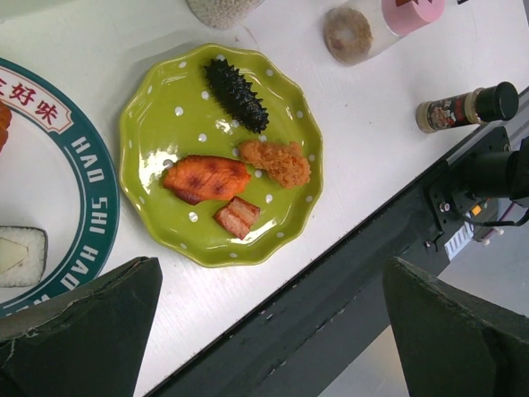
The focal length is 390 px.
Considering only the image's vertical axis, the way the sushi roll lies from the black-capped spice bottle is down.
Which way the sushi roll moves to reach the green dotted plate at x=177, y=124, left or right in the image: right.
Pushing the sushi roll to the black-capped spice bottle moves it, in depth from the camera, farther
The side of the image the sushi roll must move toward to reach the black-capped spice bottle is the right.
The way the sushi roll must go, vertically in the frame, to land at the green dotted plate at x=177, y=124 is up.
